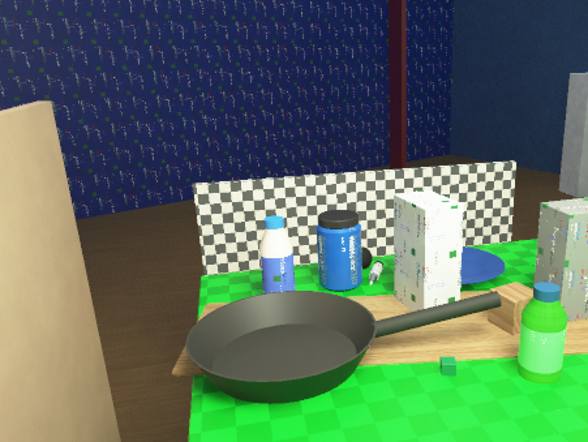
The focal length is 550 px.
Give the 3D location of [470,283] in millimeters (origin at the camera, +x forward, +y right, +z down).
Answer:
(875, 290, 103)

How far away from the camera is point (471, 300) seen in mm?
696

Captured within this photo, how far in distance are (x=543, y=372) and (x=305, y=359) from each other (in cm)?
29.6

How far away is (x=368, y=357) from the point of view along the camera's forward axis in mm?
710

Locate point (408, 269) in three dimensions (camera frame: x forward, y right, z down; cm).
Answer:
(81.6, 17.3, 7.3)

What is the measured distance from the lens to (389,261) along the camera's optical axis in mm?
1042

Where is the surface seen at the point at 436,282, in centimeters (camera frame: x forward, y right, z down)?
(77.7, 20.6, 8.9)

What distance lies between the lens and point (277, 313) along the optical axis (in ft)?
2.678

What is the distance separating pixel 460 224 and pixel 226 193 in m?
0.637

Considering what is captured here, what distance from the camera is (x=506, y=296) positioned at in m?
0.733

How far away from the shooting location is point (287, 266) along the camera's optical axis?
866 mm

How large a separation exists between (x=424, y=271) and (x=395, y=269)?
0.097 meters

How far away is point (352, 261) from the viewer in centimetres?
90.6

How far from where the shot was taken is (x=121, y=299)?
2.523 metres

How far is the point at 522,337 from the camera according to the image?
0.628 m
